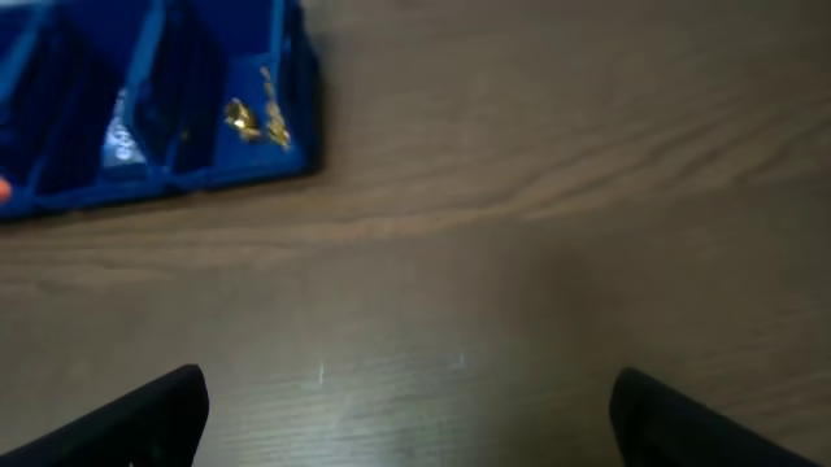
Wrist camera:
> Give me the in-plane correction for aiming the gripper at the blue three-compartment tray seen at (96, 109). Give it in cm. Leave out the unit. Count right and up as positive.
(-27.3, 0.0)
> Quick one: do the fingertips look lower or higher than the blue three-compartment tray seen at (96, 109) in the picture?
lower
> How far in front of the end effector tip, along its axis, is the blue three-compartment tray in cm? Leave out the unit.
28.7
